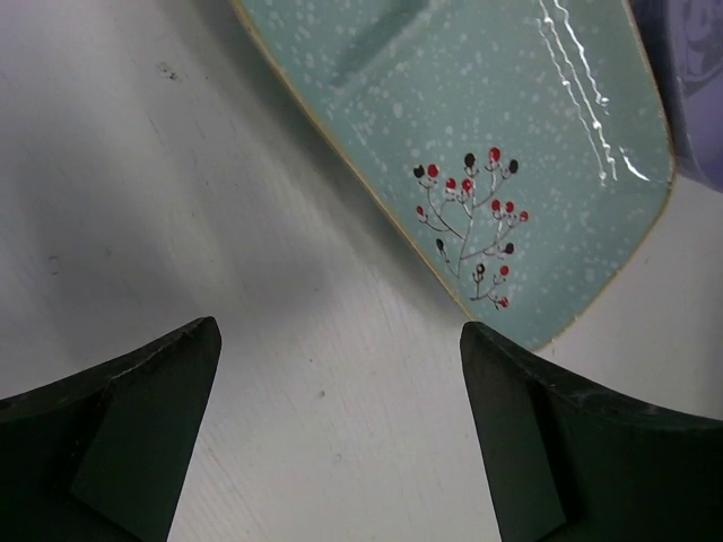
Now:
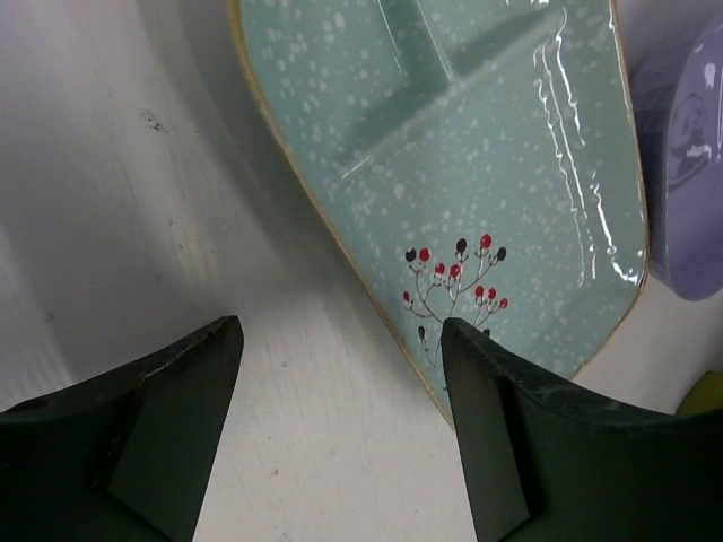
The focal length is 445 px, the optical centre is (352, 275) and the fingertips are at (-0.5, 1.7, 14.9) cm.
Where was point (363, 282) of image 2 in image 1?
[372, 193]
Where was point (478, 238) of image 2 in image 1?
[486, 152]
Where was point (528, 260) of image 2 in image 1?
[543, 171]
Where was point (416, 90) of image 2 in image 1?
[399, 11]
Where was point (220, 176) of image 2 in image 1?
[233, 116]
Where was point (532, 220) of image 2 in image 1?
[541, 130]
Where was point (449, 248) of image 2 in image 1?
[457, 164]
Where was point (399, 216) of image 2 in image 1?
[401, 134]
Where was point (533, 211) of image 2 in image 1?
[540, 121]
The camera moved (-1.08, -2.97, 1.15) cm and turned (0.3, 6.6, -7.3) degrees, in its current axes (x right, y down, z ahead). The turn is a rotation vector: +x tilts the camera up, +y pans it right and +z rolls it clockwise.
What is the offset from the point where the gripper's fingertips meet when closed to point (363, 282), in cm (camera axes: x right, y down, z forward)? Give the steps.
In image 1: (372, 193)
Lens distortion: small
Corrected for the turn = (372, 193) rotated by (-0.3, -6.6, 7.3) degrees = (331, 195)
Shift in y = 195 - 282 = -87 px
Pixels from centre = 195 - 275 = -80 px
Depth = (focal length * move down - pixels from centre * move ahead) / shift = (445 * (-2.97) - (-80) * 1.15) / (-87) = (-1321.65 - (-92)) / (-87) = -1229.65 / (-87) = 14.1 cm
Right of the camera = (x - centre x) * depth / focal length = (363 - 352) * 14.1 / 445 = 0.3 cm
Down from the camera = (y - centre y) * depth / focal length = (282 - 275) * 14.1 / 445 = 0.2 cm
Offset = (right, down, depth) - fingertips = (0.3, 0.2, 14.1) - (-0.5, 1.7, 14.9) = (0.8, -1.5, -0.8) cm
Between the fingers? maybe
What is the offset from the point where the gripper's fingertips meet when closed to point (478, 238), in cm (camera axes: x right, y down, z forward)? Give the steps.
In image 1: (486, 152)
Lens distortion: small
Corrected for the turn = (486, 152) rotated by (-0.3, -6.6, 7.3) degrees = (446, 172)
Shift in y = 172 - 238 = -66 px
Pixels from centre = 172 - 275 = -103 px
Depth = (focal length * move down - pixels from centre * move ahead) / shift = (445 * (-2.97) - (-103) * 1.15) / (-66) = (-1321.65 - (-118.45)) / (-66) = -1203.2 / (-66) = 18.2 cm
Right of the camera = (x - centre x) * depth / focal length = (478 - 352) * 18.2 / 445 = 5.2 cm
Down from the camera = (y - centre y) * depth / focal length = (238 - 275) * 18.2 / 445 = -1.5 cm
Offset = (right, down, depth) - fingertips = (5.2, -1.5, 18.2) - (-0.5, 1.7, 14.9) = (5.7, -3.2, 3.3) cm
Between the fingers? no
